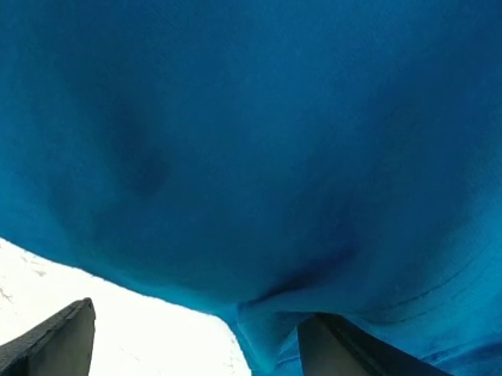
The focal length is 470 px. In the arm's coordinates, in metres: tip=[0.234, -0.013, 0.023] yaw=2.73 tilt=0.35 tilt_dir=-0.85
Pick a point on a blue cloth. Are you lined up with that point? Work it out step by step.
Blue cloth: at (259, 143)
Spot straight below the gripper: (193, 308)
Error right in the picture ≈ 0.016 m
Error up in the picture ≈ 0.061 m
Picture right, in the arm's axes = (cos(yaw), sin(yaw)) = (cos(2.73), sin(2.73)) = (-0.916, 0.400)
Picture up, in the arm's axes = (-sin(yaw), cos(yaw)) = (-0.400, -0.916)
Move = error right × picture right + error up × picture up = 0.016 × (-0.916, 0.400) + 0.061 × (-0.400, -0.916) = (-0.039, -0.049) m
New position = tip + move = (0.234, -0.013) + (-0.039, -0.049) = (0.195, -0.062) m
Distance to move = √((-0.039)² + (-0.049)²) = 0.063 m
Lined up (within 0.02 m)? 0.063 ≥ 0.02, so no
